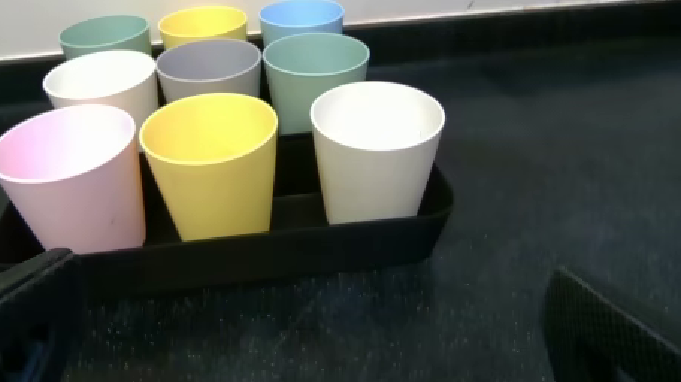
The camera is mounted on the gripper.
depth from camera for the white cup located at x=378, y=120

298 millimetres.

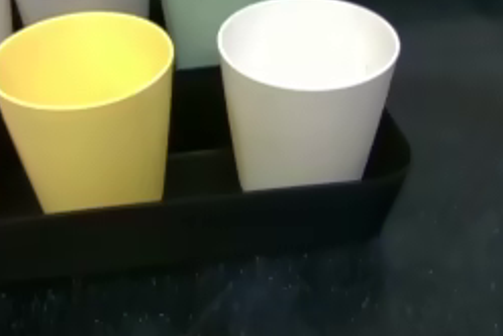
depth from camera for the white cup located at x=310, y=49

298 millimetres.

